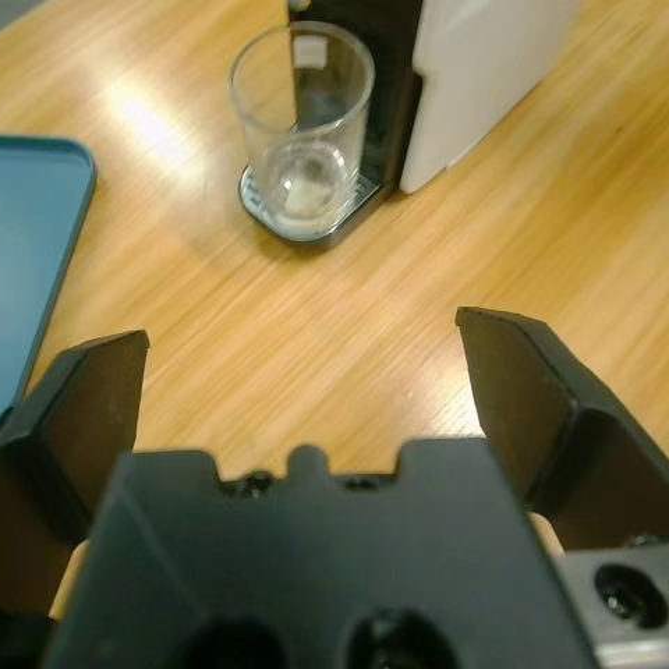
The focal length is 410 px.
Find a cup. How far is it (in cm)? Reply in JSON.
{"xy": [300, 82], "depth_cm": 24.1}
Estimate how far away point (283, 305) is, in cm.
28.9
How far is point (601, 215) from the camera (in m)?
0.296
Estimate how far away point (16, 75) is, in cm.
36.9
